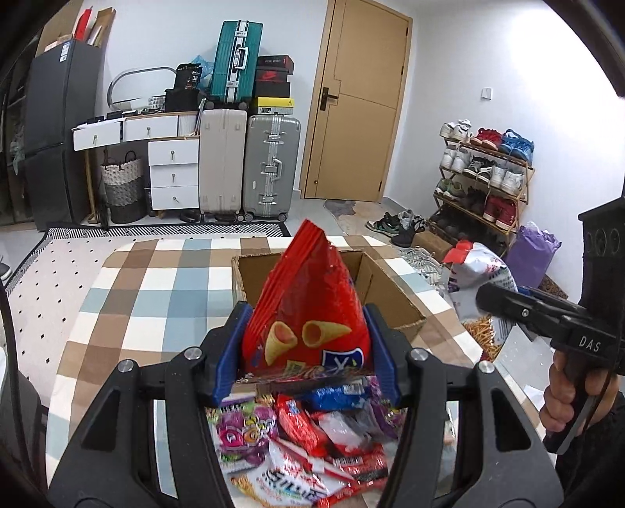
Quick one: depth of the spot at pixel column 333, row 64? About 6.5 ft.
Along the viewing direction, how far away is the spot at pixel column 211, row 309? About 1.4 ft.
Which is farther out, the spot at pixel column 230, row 176 or the spot at pixel column 420, row 127? The spot at pixel column 420, row 127.
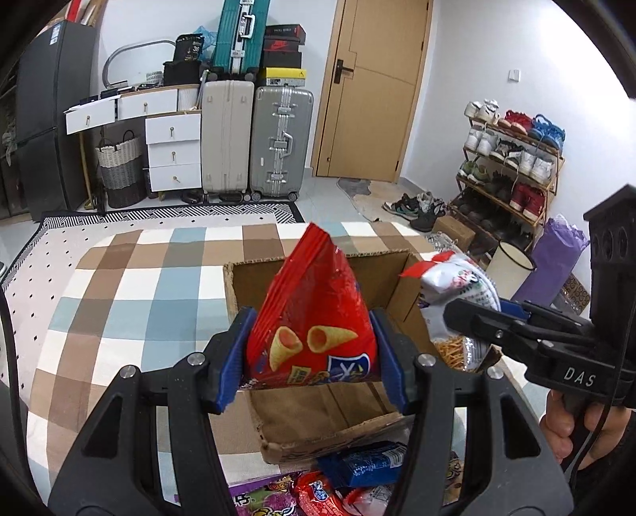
Quick one: depth of the spot at pixel column 192, row 334? About 1.0 ft.
Along the viewing direction, how far away is the spot at pixel column 288, row 93? About 4.8 ft.
Which is farther out, the spot at pixel column 227, row 245 or the spot at pixel column 288, row 217? The spot at pixel column 288, row 217.
